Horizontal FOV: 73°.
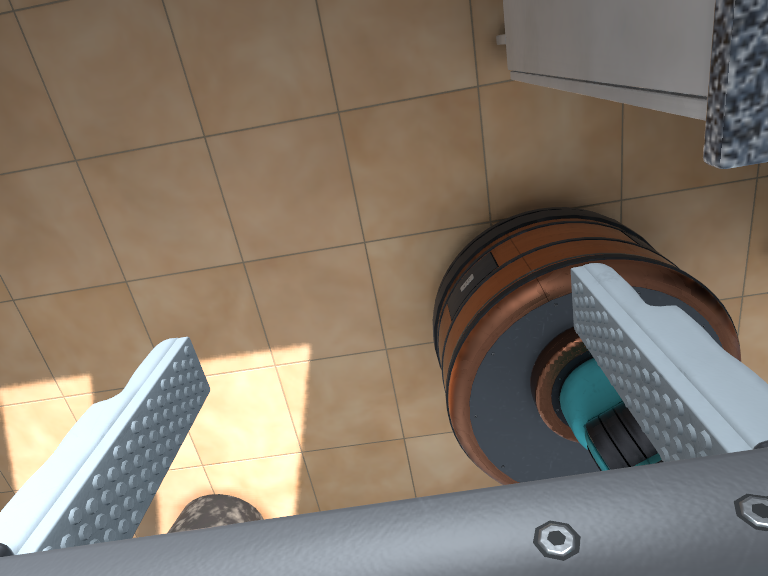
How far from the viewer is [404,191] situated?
4.320 feet

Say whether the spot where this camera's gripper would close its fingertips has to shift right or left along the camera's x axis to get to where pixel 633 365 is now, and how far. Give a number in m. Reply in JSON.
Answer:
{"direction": "right", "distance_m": 0.053}

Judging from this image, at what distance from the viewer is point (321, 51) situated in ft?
3.883

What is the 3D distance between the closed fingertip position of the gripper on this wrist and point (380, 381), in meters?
1.430

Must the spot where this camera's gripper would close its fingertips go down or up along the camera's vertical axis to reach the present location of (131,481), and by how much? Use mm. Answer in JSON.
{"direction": "down", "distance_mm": 30}

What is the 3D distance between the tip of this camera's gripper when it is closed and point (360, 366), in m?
1.402

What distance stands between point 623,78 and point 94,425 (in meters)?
0.609

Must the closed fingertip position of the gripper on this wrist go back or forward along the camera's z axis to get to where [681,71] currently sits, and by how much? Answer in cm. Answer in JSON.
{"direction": "forward", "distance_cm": 29.6}

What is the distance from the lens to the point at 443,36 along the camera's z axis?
1169 mm

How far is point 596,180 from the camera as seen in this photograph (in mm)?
1303

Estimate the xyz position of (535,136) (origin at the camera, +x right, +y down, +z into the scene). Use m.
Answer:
(0.369, -0.369, 1.259)

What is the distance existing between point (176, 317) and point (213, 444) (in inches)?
18.18

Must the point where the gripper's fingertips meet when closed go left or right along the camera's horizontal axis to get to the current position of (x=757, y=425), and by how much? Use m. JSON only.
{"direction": "right", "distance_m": 0.058}

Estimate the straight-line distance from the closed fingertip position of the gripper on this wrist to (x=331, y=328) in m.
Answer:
1.342

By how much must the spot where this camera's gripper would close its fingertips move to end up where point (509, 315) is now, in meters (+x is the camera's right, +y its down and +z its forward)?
(0.237, 0.039, 0.818)

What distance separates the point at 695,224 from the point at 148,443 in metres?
1.517

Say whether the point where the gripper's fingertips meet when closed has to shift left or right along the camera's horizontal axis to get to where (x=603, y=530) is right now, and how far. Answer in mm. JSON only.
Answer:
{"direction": "right", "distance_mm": 24}

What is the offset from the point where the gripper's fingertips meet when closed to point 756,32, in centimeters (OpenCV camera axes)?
(25.9, -19.0, 20.6)

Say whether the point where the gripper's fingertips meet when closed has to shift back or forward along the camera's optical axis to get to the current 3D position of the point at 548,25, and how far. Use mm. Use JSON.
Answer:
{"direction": "forward", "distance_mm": 635}

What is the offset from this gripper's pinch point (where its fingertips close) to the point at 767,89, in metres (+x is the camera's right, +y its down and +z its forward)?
(0.278, -0.156, 0.221)
